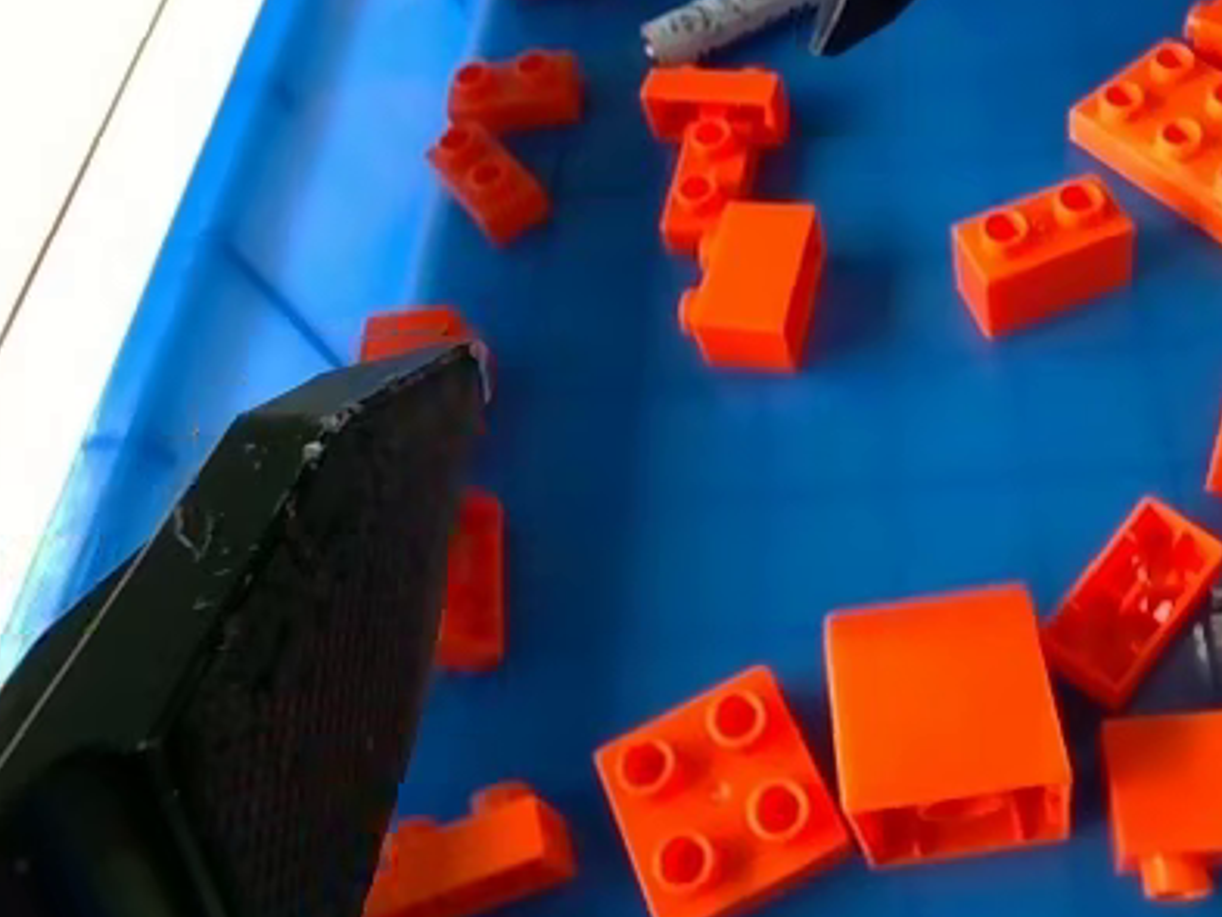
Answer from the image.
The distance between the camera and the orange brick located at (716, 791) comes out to 7.1 inches.
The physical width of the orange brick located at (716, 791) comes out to 1.2 inches.
